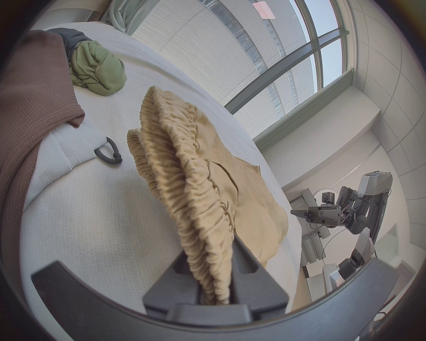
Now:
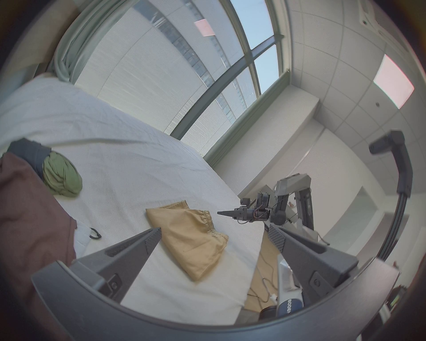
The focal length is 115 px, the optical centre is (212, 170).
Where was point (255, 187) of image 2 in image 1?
[295, 187]
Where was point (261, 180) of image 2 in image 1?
[303, 182]
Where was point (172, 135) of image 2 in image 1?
[224, 108]
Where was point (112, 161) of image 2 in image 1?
[171, 91]
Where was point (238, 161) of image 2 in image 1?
[286, 154]
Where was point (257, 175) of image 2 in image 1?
[303, 175]
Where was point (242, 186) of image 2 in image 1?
[284, 182]
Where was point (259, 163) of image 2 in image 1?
[308, 162]
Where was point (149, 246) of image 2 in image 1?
on the gripper
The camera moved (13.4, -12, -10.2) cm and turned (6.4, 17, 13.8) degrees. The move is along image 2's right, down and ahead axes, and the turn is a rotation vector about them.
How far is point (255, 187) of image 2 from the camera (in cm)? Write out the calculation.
Match in image 1: (295, 187)
Lens distortion: too large to triangulate
Depth ≈ 260.9 cm
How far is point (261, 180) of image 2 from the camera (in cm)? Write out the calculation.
Match in image 1: (303, 182)
Lens distortion: too large to triangulate
Depth ≈ 258.0 cm
